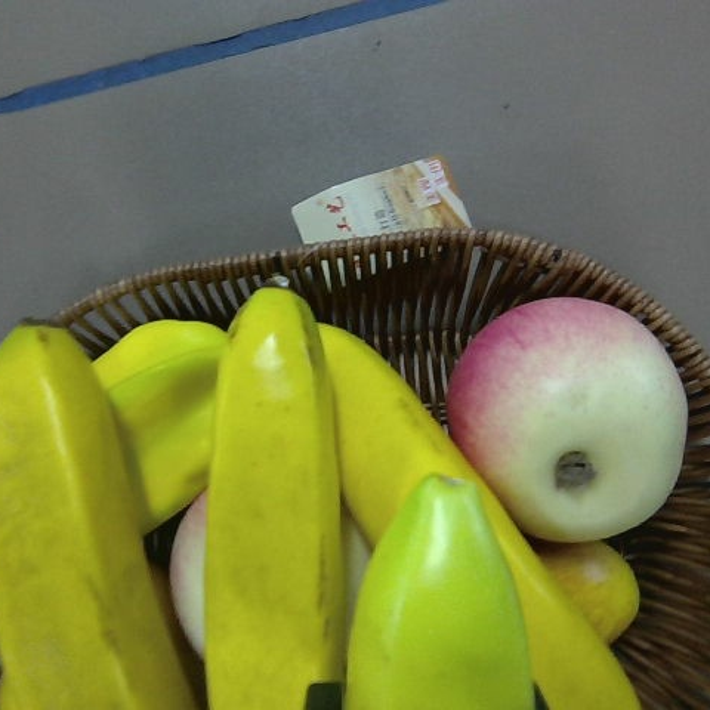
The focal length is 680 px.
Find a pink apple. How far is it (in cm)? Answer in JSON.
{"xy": [567, 400], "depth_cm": 20.9}
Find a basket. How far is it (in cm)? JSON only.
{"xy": [414, 292], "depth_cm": 27.7}
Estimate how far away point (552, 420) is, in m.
0.210
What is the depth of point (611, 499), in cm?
21.4
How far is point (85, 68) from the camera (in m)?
0.320
